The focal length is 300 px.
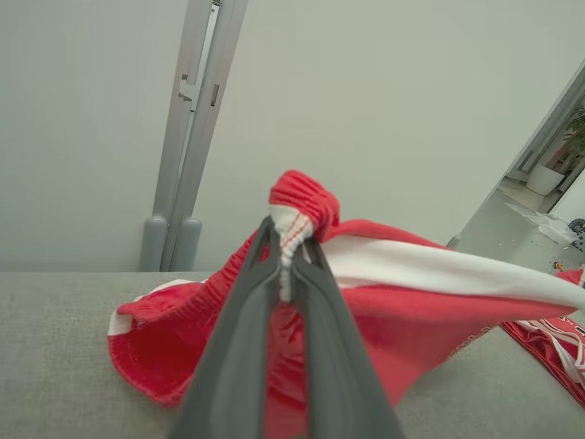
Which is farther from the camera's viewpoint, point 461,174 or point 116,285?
point 461,174

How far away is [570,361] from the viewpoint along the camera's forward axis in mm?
357

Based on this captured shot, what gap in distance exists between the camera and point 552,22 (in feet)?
2.213

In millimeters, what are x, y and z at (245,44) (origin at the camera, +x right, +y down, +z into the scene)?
(-71, -270, 442)

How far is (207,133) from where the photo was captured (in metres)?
0.500

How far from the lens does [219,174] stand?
1.822 ft

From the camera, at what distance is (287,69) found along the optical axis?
0.491 meters

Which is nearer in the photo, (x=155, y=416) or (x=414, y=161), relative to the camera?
(x=155, y=416)

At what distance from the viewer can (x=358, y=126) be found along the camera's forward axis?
0.620 metres

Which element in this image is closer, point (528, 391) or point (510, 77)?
point (528, 391)

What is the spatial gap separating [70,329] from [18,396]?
0.167 ft

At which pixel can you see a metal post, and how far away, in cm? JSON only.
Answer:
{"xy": [191, 121], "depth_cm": 47.9}

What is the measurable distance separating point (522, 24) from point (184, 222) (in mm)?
849

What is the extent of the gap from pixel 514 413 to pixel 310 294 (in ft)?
1.102

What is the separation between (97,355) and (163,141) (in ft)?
1.225

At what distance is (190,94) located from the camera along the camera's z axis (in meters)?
0.453

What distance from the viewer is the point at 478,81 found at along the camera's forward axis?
687 millimetres

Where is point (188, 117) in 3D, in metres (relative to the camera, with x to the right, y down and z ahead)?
(-0.170, -0.167, 0.473)
